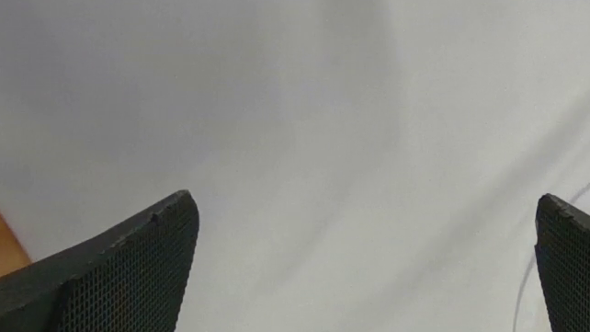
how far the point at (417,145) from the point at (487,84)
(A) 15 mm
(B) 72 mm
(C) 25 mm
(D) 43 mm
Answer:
D
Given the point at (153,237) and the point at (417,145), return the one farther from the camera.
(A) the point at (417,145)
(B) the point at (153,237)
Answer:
A
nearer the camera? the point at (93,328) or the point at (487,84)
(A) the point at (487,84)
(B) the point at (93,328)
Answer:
B
